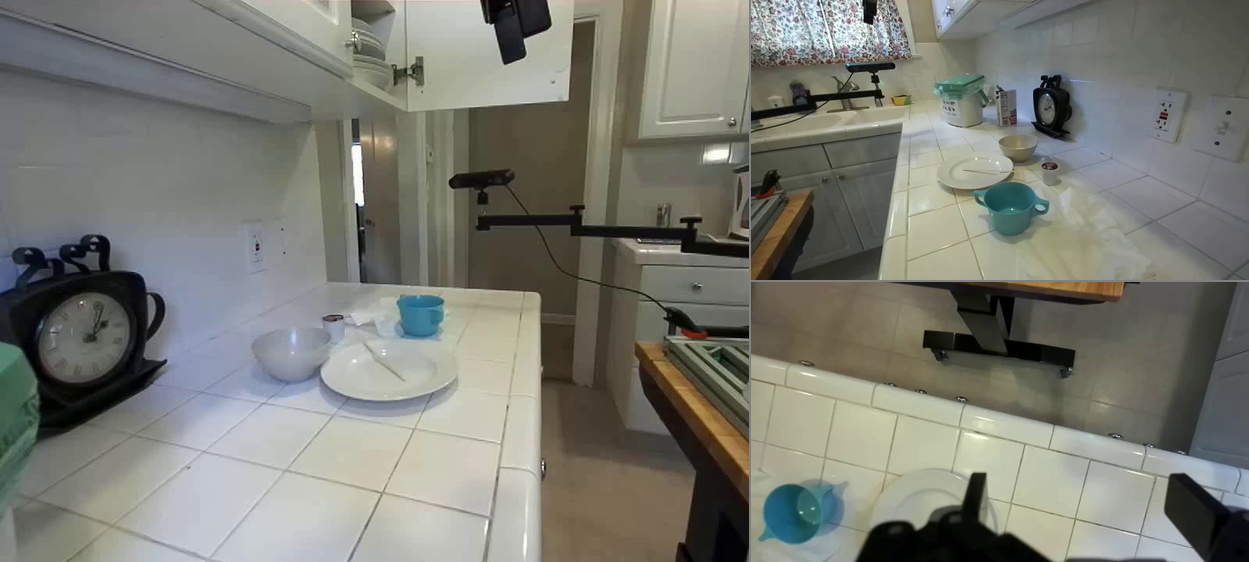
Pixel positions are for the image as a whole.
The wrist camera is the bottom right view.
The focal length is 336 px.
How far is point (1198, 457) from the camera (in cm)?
133.6
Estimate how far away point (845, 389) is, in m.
0.575
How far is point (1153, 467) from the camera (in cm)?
55.6
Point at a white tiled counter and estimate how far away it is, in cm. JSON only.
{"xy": [862, 433], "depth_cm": 57.9}
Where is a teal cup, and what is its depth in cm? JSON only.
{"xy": [790, 511], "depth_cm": 56.9}
